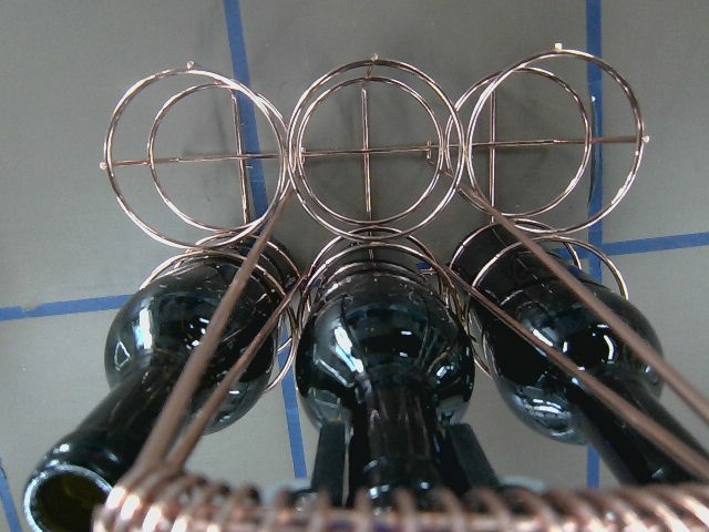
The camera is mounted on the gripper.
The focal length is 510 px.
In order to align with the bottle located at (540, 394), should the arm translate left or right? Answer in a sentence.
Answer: Relative to the gripper, the bottle located at (540, 394) is on the right.
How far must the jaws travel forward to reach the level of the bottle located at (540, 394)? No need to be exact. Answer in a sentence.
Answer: In the pointing direction, the distance still to close between the jaws and the bottle located at (540, 394) is 4 cm.
